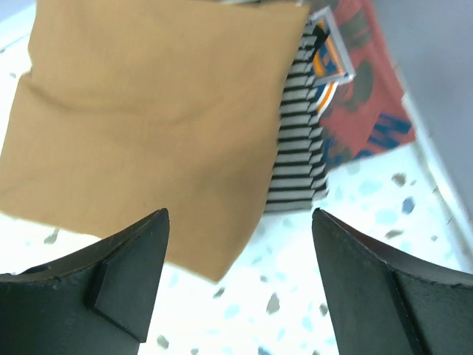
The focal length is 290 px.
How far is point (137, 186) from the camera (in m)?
0.21
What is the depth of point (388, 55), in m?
0.24
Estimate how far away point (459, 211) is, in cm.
27.8
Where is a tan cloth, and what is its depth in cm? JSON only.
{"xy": [145, 109], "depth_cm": 19.5}
